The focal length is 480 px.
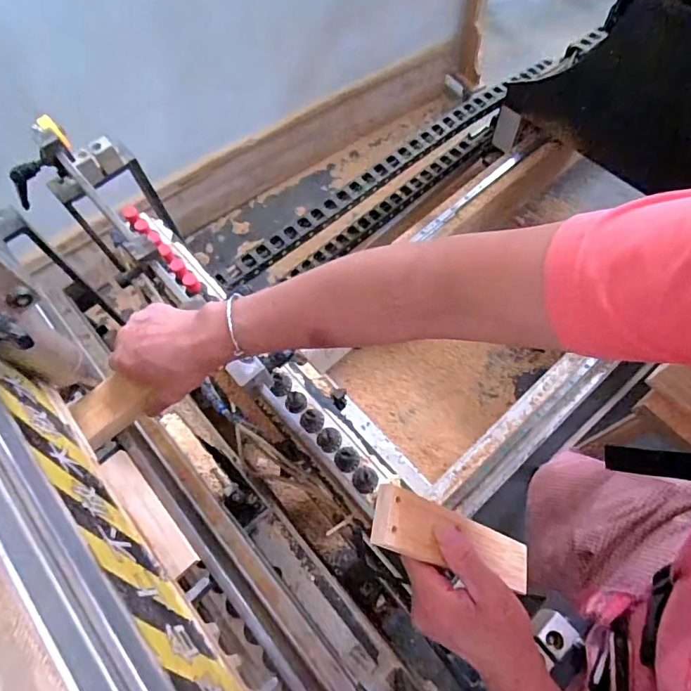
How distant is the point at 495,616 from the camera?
0.342 m

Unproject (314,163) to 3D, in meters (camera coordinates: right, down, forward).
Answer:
(-0.113, -0.659, 1.749)

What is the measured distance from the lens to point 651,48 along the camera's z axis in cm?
111.1

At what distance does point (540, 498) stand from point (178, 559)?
1.919 ft

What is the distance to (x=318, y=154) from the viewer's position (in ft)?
5.674

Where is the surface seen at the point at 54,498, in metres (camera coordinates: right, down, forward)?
(-0.175, 0.092, 0.290)

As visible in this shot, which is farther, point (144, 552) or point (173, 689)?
point (144, 552)

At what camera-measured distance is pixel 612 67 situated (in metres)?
1.213

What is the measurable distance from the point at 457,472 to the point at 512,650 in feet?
2.519

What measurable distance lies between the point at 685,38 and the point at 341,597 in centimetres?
136.0

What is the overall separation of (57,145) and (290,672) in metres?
0.656

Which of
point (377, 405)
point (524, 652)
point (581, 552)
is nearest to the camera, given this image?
point (524, 652)

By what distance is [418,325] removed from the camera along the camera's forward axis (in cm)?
35.7

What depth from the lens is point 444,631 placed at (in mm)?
350

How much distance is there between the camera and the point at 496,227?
146.5 cm

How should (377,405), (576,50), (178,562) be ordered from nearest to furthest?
1. (178,562)
2. (377,405)
3. (576,50)

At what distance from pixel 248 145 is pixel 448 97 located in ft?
2.803

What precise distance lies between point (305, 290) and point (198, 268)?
38.4cm

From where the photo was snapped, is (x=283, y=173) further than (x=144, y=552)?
Yes

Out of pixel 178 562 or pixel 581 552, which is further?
pixel 581 552

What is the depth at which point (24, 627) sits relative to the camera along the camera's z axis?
0.635 feet

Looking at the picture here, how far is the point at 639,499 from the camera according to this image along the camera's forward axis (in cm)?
56.0

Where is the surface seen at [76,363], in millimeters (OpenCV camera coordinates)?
(-237, 16, 425)
